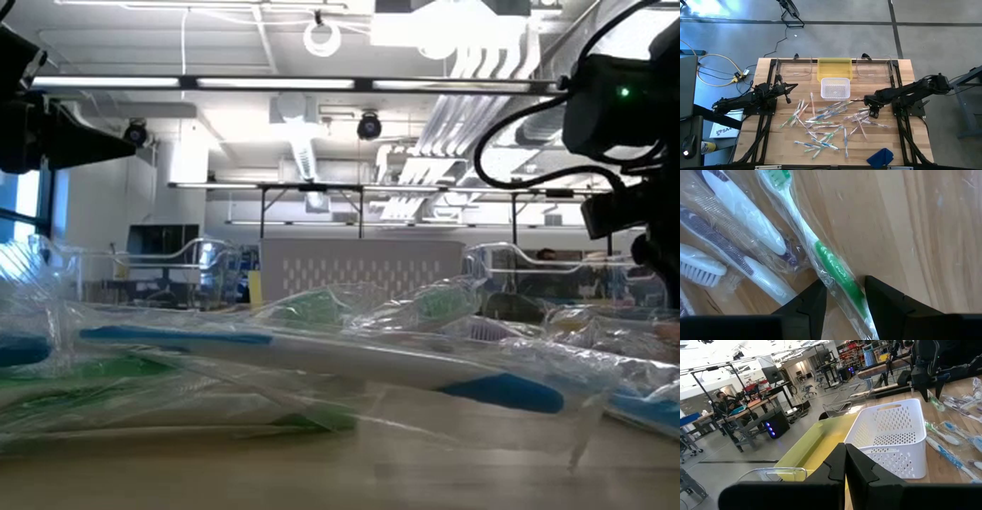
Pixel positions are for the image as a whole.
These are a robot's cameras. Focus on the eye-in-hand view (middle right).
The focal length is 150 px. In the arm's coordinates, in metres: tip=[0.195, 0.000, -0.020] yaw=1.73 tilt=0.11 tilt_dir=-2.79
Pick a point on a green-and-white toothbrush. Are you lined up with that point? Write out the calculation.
Green-and-white toothbrush: at (831, 262)
Where the gripper would land: (849, 281)
Error right in the image: about -0.012 m
Error up in the image: about 0.017 m
Image right, in the arm's axes = (cos(yaw), sin(yaw)) = (cos(1.73), sin(1.73)) = (-0.159, 0.987)
Image up, in the arm's axes = (-sin(yaw), cos(yaw)) = (-0.987, -0.159)
Move = error right * image right + error up * image up = -0.012 * (-0.159, 0.987) + 0.017 * (-0.987, -0.159) = (-0.015, -0.015) m
Target = tip + move = (0.195, 0.000) + (-0.015, -0.015) = (0.180, -0.015) m
Length of the move = sqrt((-0.015)^2 + (-0.015)^2) = 0.021 m
Lined up (within 0.02 m)? 0.021 >= 0.02, so no
